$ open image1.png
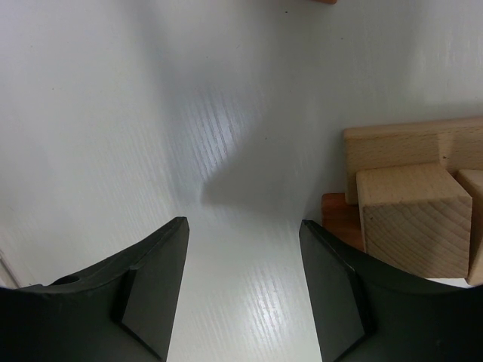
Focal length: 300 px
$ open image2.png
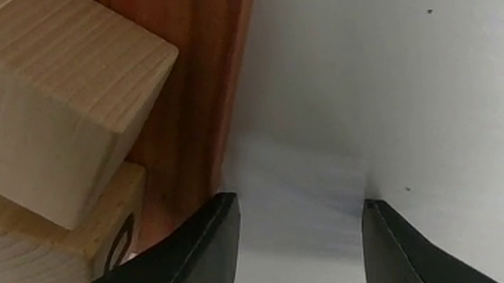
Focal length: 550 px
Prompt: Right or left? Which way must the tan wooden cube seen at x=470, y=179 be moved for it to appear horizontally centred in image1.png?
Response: Left.

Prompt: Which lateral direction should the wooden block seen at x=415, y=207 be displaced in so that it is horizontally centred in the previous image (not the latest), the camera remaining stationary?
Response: Left.

